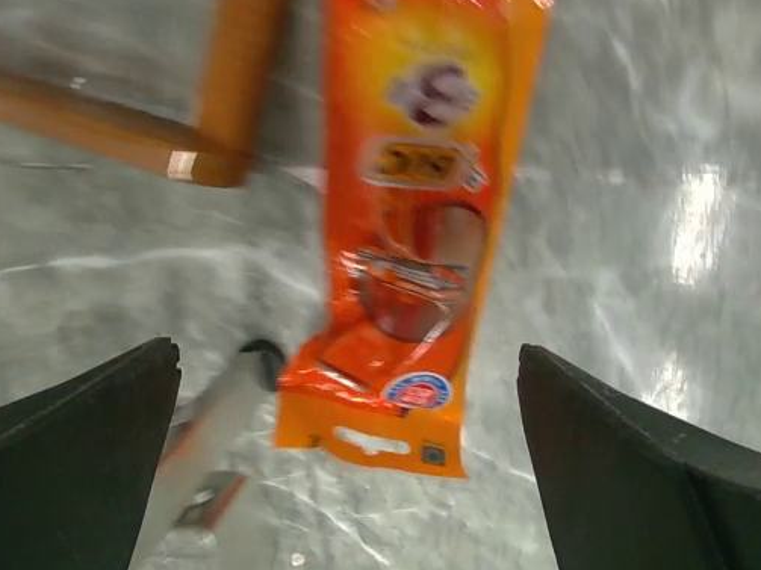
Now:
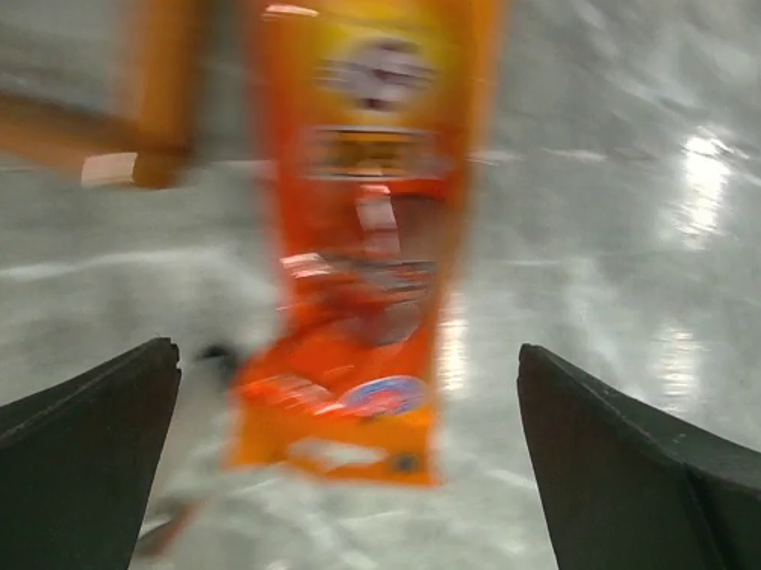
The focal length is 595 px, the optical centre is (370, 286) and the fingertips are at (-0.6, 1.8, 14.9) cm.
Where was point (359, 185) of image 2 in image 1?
[405, 192]
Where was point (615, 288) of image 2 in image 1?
[634, 300]
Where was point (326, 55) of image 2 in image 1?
[386, 74]
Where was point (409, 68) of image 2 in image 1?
[457, 90]
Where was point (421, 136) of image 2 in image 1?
[463, 152]
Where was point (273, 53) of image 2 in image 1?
[338, 71]
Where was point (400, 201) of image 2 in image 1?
[441, 209]
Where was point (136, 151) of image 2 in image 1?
[198, 152]
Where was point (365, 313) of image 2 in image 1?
[402, 312]
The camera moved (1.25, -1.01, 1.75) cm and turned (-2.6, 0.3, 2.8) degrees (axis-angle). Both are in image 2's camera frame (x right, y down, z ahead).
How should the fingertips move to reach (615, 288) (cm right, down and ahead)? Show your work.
Same point in image 1: (634, 300)
Lens distortion: small
With the camera's turn undone = (634, 300) rotated by (2.6, -0.3, -2.8) degrees = (630, 260)
Shift in y = 260 − 288 = -28 px
Pixels from centre = 260 − 286 = -26 px
Depth = (focal length × move down − pixels from centre × move ahead) ÷ shift = (595 × (-1.01) − (-26) × 1.75) ÷ (-28) = (-600.95 − (-45.5)) ÷ (-28) = -555.45 ÷ (-28) = 19.8 cm
Right of the camera = (x − centre x) × depth ÷ focal length = (615 − 370) × 19.8 ÷ 595 = 8.2 cm
Down from the camera = (y − centre y) × depth ÷ focal length = (288 − 286) × 19.8 ÷ 595 = 0.1 cm
From the fingertips = (right, down, depth) − fingertips = (8.2, 0.1, 19.8) − (-0.6, 1.8, 14.9) = (8.8, -1.7, 4.9) cm
Between the fingers? no
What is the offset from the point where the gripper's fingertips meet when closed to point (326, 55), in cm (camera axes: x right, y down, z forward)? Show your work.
Same point in image 1: (386, 74)
Lens distortion: small
With the camera's turn undone = (386, 74) rotated by (2.6, -0.3, -2.8) degrees = (372, 43)
Shift in x = 372 − 326 = 46 px
Pixels from centre = 372 − 370 = 2 px
Depth = (focal length × move right − pixels from centre × move ahead) ÷ shift = (595 × 1.25 − 2 × 1.75) ÷ 46 = (743.75 − 3.5) ÷ 46 = 740.25 ÷ 46 = 16.1 cm
Right of the camera = (x − centre x) × depth ÷ focal length = (326 − 370) × 16.1 ÷ 595 = -1.2 cm
Down from the camera = (y − centre y) × depth ÷ focal length = (55 − 286) × 16.1 ÷ 595 = -6.3 cm
From the fingertips = (right, down, depth) − fingertips = (-1.2, -6.3, 16.1) − (-0.6, 1.8, 14.9) = (-0.6, -8.1, 1.2) cm
Between the fingers? no
